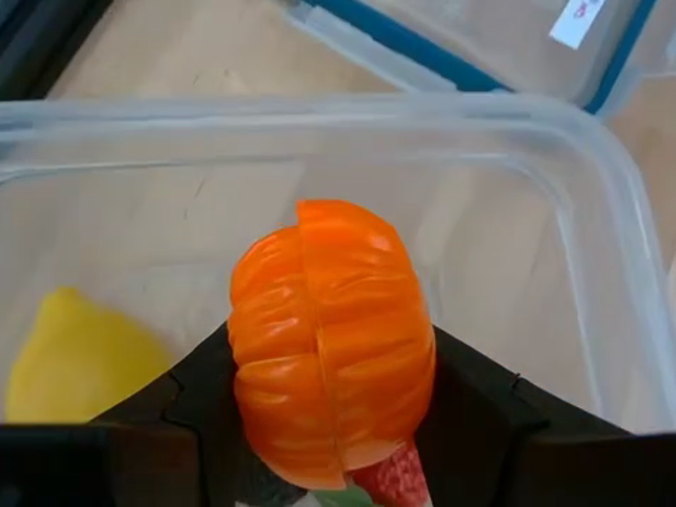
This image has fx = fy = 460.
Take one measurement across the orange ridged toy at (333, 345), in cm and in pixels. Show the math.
Actual span ≈ 3.6 cm
Edge pixels: (230, 345), (433, 345)
Span in pixels = 433 - 230 = 203 px
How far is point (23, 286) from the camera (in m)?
0.15
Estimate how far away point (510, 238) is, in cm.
16.9
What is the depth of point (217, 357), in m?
0.08
